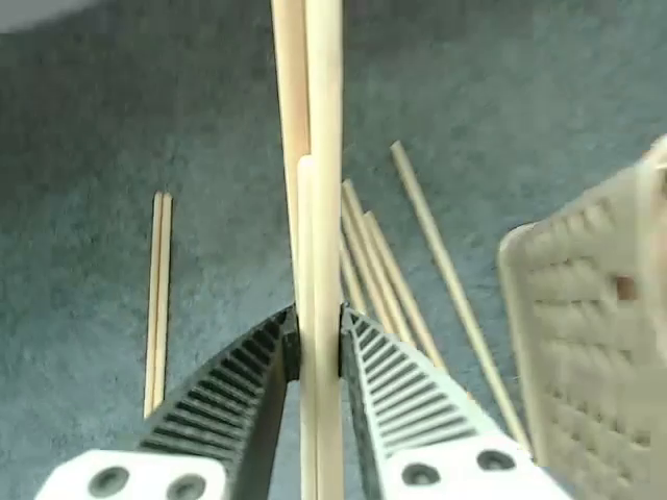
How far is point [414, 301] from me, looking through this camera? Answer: Roughly 278 mm
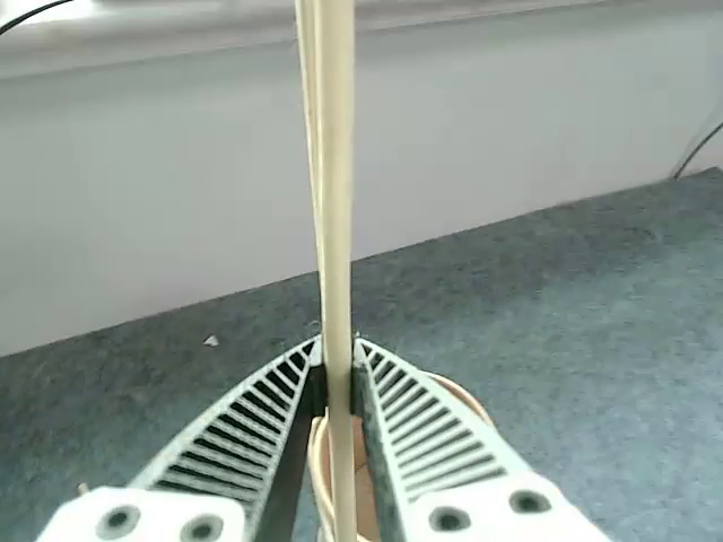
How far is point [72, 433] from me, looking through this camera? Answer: Roughly 388 mm
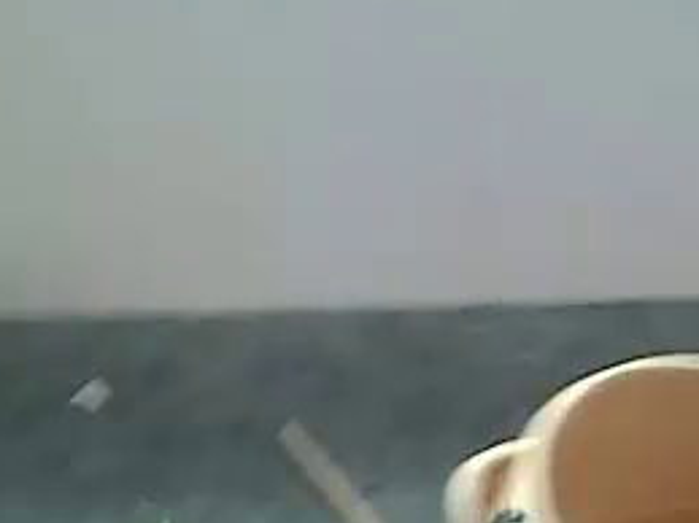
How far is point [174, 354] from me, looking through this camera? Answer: Roughly 458 mm
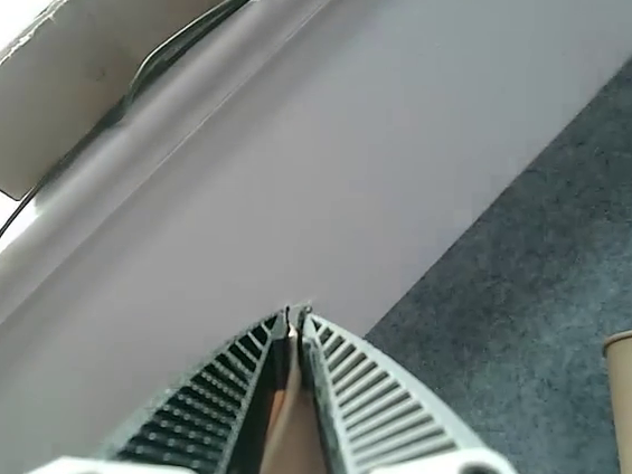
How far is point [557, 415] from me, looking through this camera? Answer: Roughly 316 mm
